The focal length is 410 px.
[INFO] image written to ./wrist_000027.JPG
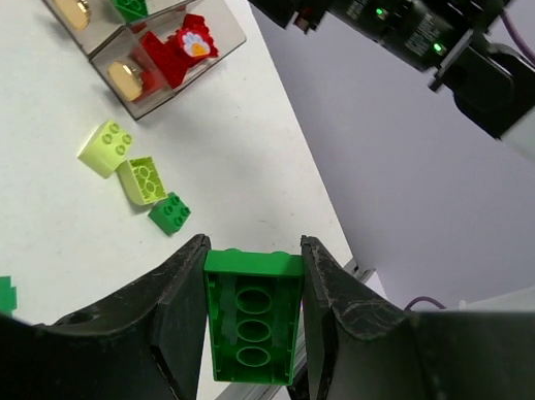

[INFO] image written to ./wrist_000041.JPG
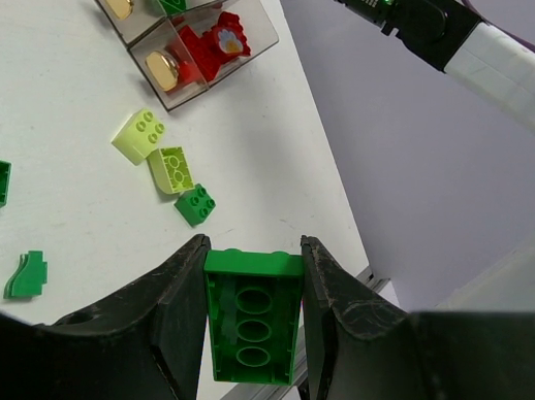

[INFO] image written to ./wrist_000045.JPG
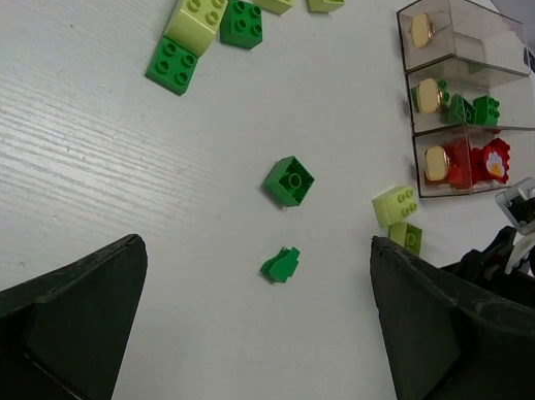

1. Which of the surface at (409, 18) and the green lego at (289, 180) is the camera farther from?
Probably the surface at (409, 18).
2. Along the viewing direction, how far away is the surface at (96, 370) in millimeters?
That's 109 millimeters.
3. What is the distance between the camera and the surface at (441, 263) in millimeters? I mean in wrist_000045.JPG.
Its depth is about 516 millimeters.
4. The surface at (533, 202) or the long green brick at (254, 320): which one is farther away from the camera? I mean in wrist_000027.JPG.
The surface at (533, 202) is the farther one.
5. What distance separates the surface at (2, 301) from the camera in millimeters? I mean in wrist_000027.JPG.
Depth: 279 millimeters.
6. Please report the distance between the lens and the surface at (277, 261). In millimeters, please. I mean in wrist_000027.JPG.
About 128 millimeters from the camera.
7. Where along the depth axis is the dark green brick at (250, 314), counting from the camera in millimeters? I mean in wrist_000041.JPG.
Depth: 137 millimeters.
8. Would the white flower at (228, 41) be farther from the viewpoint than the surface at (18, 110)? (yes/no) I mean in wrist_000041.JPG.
yes
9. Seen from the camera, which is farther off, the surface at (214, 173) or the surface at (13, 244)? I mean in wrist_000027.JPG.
the surface at (214, 173)
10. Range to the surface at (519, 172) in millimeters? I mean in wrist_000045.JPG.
About 602 millimeters.
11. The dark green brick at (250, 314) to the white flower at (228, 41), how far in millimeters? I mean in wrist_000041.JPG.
approx 464 millimeters
